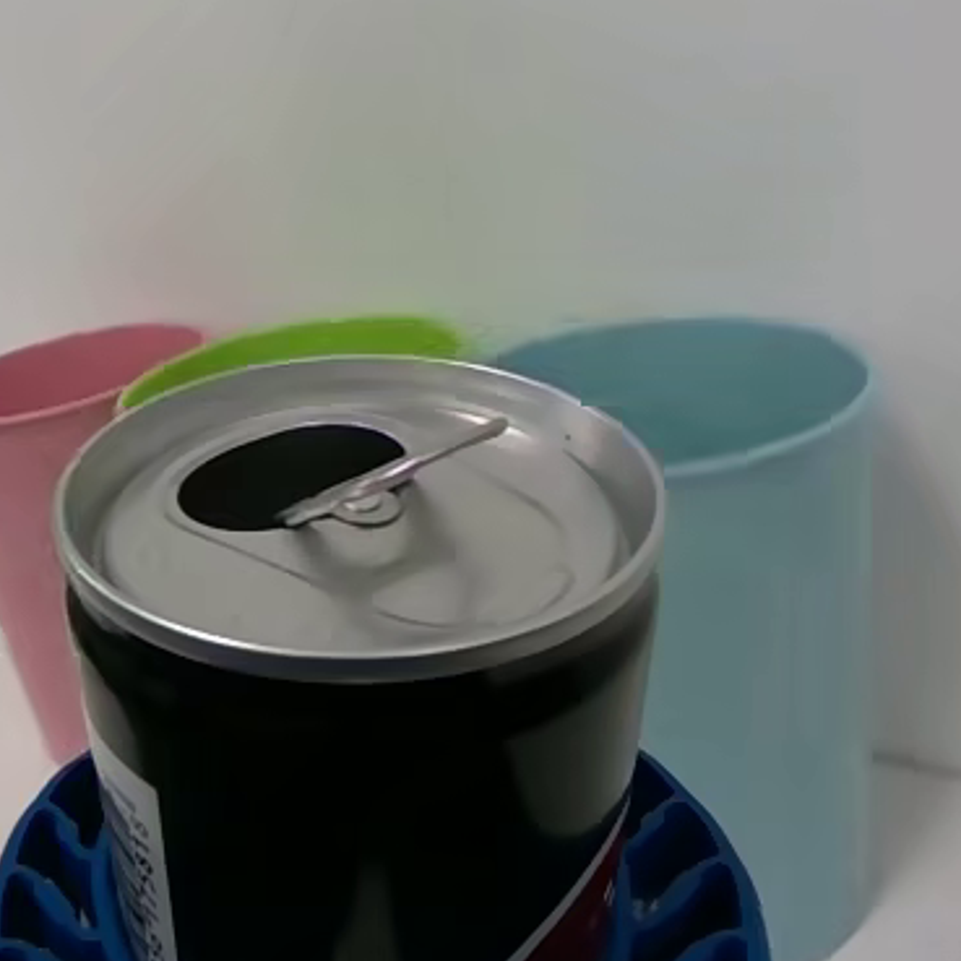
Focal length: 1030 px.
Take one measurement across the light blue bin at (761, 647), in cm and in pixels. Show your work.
Real size ≈ 22.2 cm
Opposite edges: (665, 321), (866, 841)
Size in the image = √((866 - 665)² + (841 - 321)²) = 557 px
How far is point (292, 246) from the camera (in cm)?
56.2
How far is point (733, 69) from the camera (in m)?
0.407
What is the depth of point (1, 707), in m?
0.669
